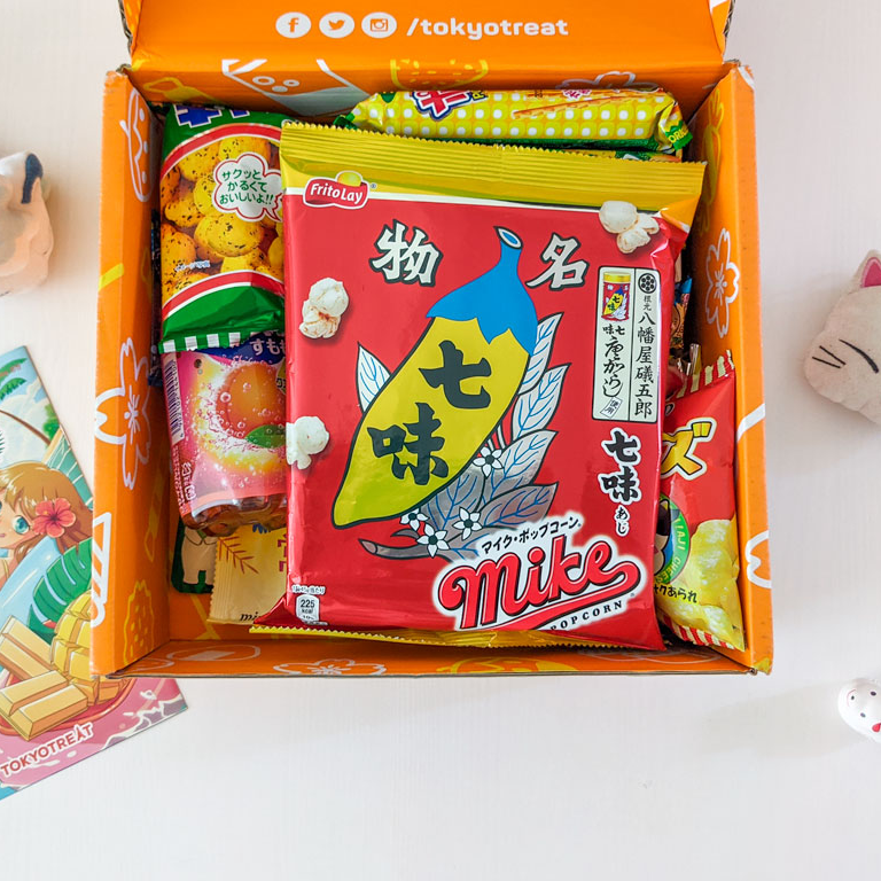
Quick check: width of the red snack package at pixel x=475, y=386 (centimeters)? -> About 16.3cm across.
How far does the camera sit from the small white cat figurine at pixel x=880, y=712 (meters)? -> I'd say 0.498m.
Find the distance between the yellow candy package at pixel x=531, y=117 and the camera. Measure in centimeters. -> Maybe 45.9cm.
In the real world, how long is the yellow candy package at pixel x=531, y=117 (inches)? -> Roughly 6.0in at its longest.
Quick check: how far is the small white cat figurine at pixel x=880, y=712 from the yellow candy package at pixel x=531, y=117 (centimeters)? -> Close to 32.7cm.
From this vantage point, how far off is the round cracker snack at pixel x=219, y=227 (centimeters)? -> Around 45.7cm.
